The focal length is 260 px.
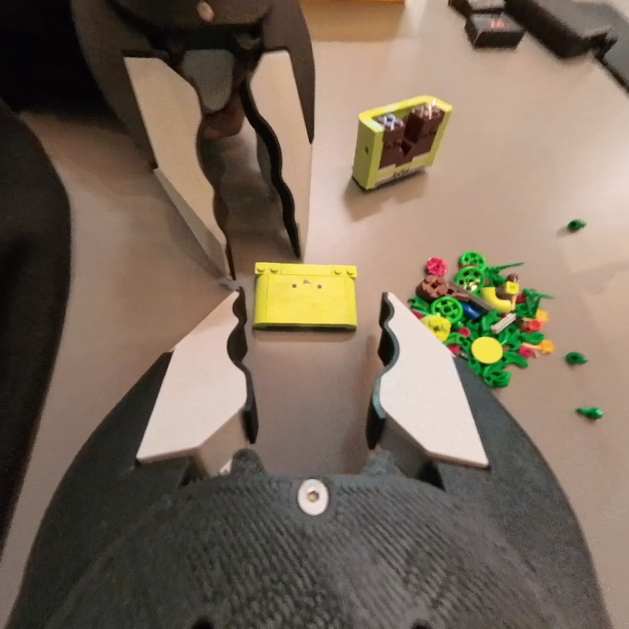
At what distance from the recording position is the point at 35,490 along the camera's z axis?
124 millimetres

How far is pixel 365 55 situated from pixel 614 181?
265 millimetres

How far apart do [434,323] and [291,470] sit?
114mm

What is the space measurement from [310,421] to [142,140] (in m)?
0.159

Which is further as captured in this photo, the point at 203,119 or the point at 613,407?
the point at 613,407

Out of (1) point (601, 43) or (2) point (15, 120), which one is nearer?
(2) point (15, 120)

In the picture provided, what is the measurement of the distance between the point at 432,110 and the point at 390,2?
0.263 metres

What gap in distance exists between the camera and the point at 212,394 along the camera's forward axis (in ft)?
0.245

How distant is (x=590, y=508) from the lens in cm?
14.2

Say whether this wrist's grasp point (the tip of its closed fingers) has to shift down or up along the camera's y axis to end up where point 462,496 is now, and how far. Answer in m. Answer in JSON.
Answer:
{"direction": "down", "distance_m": 0.051}

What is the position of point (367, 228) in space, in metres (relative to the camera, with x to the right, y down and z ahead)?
(0.039, -0.064, 0.196)

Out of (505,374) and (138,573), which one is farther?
(505,374)

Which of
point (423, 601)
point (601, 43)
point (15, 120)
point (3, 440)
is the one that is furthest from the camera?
point (601, 43)

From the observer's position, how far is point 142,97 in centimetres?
11.4

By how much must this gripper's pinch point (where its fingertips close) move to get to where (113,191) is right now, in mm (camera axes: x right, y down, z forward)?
(-143, -73, 34)

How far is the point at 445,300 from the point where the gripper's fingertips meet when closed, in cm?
8.7

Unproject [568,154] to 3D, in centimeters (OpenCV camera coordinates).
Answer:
(23.6, -14.9, 24.5)

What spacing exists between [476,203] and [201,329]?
0.749 ft

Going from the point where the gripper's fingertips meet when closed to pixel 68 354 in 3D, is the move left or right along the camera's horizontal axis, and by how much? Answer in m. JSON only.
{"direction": "left", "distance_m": 0.137}

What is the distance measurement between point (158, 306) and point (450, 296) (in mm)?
184

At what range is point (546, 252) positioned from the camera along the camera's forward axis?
20.1 cm

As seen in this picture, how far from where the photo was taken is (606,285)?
0.641 feet

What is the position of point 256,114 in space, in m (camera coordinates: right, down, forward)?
(-0.029, -0.101, 0.133)

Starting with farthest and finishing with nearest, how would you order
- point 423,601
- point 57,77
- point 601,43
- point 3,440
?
point 601,43
point 57,77
point 3,440
point 423,601

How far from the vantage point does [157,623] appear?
37 millimetres

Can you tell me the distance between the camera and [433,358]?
0.088 meters

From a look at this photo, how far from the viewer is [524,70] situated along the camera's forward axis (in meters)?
0.289
